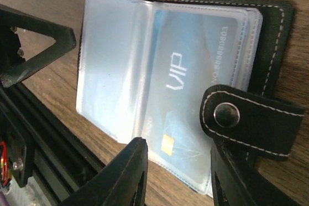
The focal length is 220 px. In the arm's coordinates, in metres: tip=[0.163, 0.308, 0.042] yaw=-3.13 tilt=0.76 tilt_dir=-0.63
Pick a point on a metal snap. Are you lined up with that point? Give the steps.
Metal snap: pixel (226, 114)
Where the gripper would land if lowered vertically: (201, 140)
Gap right in the picture ≈ 0.020 m
Gap up in the picture ≈ 0.018 m
Picture right, in the arm's axes = (cos(yaw), sin(yaw)) = (cos(-3.13), sin(-3.13)) = (-1.000, -0.012)
Picture up, in the arm's axes = (-sin(yaw), cos(yaw)) = (0.012, -1.000)
Move = gap right × picture right + gap up × picture up = 0.020 × (-1.000, -0.012) + 0.018 × (0.012, -1.000) = (-0.020, -0.018) m
Target = tip + move = (0.163, 0.308) + (-0.020, -0.018) = (0.143, 0.290) m
Length of the move = √((-0.020)² + (-0.018)²) = 0.027 m
Lined up (within 0.02 m)? 0.027 ≥ 0.02, so no
